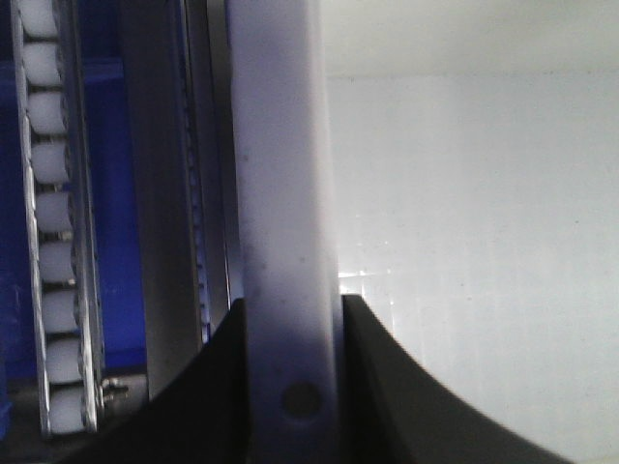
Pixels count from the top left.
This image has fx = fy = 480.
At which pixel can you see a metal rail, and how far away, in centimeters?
(165, 214), 31.2 centimeters

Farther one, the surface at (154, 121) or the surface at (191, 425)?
surface at (154, 121)

